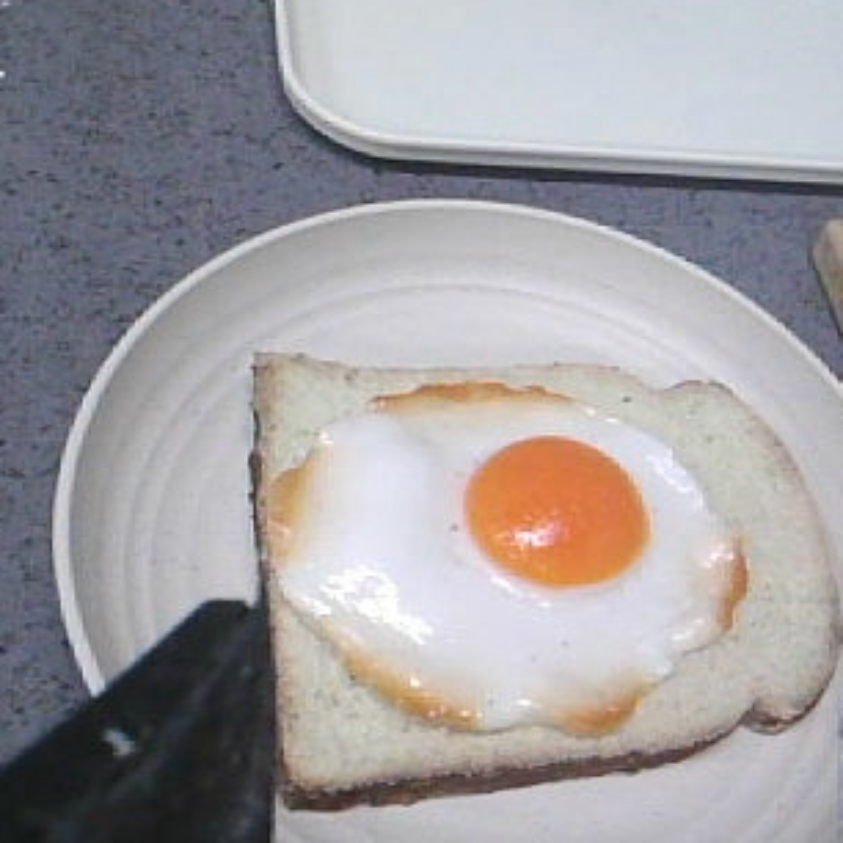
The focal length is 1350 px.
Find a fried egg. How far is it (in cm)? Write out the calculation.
Location: (508, 560)
Edges: (372, 402), (635, 703)
Apparent size = √((635 − 372)² + (703 − 402)²) = 400 px
Actual size ≈ 9.0 cm
Depth = focal length × actual size ÷ apparent size = 1350 × 9.0 ÷ 400 = 30.4 cm
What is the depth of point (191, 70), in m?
0.411
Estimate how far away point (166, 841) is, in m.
0.088
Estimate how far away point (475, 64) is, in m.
0.444
